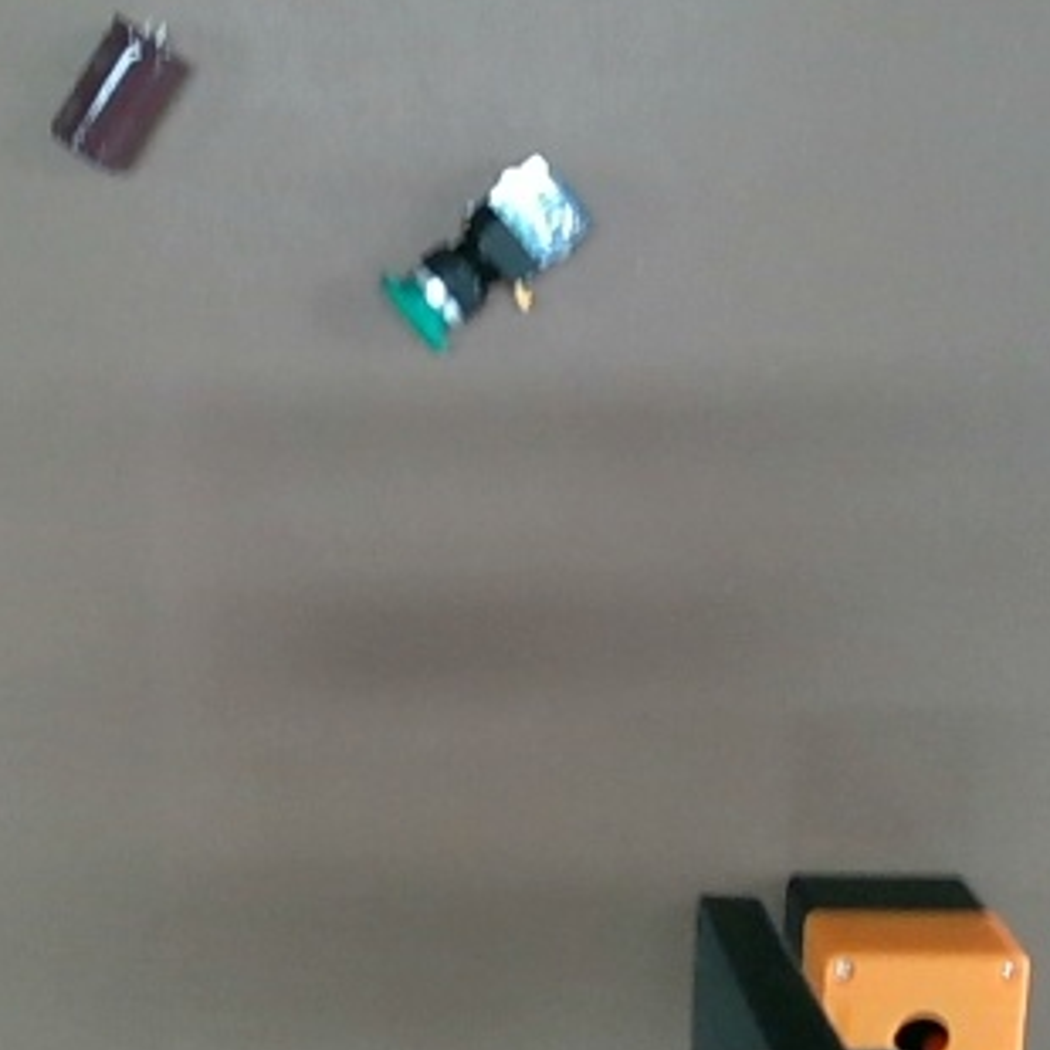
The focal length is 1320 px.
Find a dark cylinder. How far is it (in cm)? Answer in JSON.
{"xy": [120, 89], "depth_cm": 48.7}
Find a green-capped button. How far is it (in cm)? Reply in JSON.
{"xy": [486, 252], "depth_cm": 49.1}
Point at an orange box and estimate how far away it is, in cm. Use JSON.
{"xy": [916, 987], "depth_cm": 50.1}
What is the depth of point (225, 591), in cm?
54.6
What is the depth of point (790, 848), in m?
0.557
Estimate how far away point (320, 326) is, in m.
0.524
